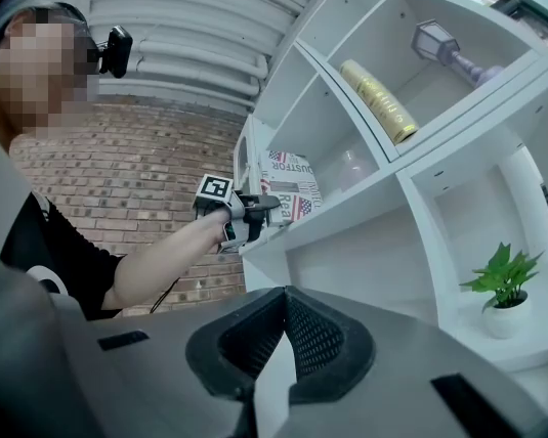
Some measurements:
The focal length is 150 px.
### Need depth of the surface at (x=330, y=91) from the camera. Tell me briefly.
In this image, the depth of the surface at (x=330, y=91) is roughly 32.7cm.

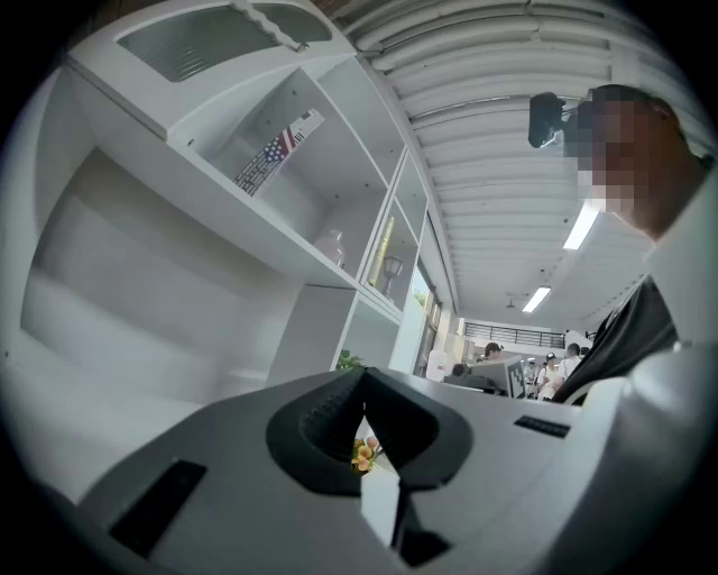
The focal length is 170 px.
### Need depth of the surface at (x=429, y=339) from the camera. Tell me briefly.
In this image, the depth of the surface at (x=429, y=339) is roughly 362.0cm.

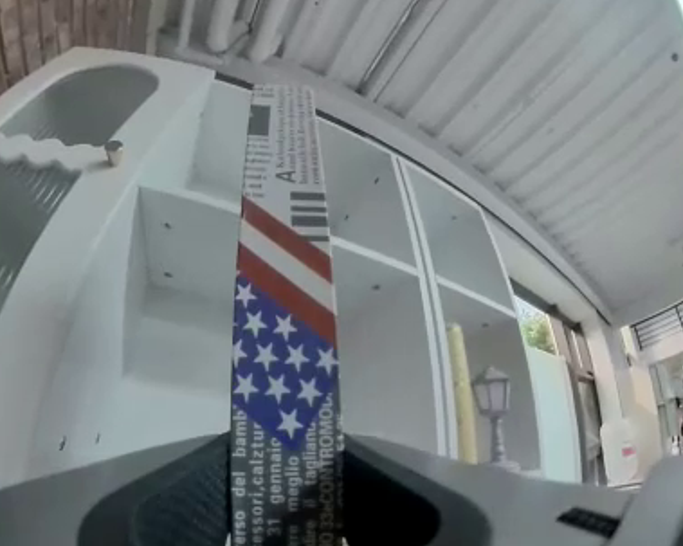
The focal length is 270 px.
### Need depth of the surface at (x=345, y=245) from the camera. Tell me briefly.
In this image, the depth of the surface at (x=345, y=245) is roughly 35.7cm.

